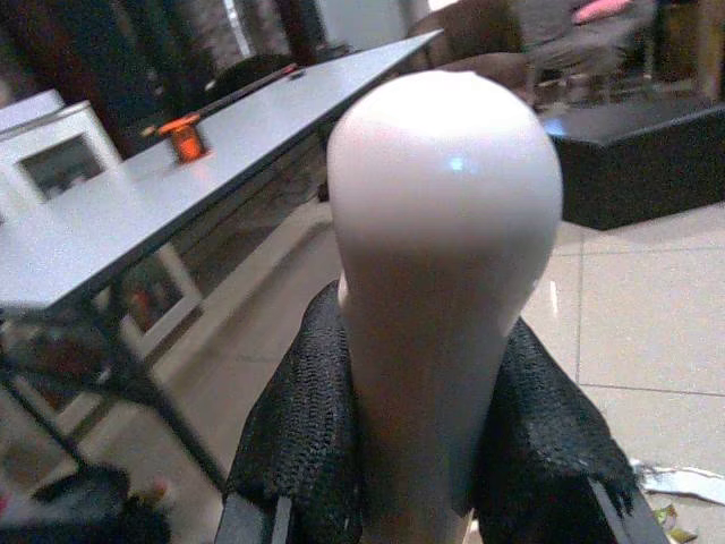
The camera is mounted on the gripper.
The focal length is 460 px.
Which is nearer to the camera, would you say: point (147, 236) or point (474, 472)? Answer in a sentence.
Measured from the camera, the closer of point (147, 236) and point (474, 472) is point (474, 472).
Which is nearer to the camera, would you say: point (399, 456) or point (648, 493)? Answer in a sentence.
Measured from the camera, the closer of point (399, 456) and point (648, 493) is point (399, 456).
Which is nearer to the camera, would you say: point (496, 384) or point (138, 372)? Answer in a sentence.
Measured from the camera, the closer of point (496, 384) and point (138, 372) is point (496, 384).
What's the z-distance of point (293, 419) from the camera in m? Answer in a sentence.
The distance between the lens and point (293, 419) is 0.059 metres.
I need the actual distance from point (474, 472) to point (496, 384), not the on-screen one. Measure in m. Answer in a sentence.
Between point (474, 472) and point (496, 384), the distance is 0.014 metres.
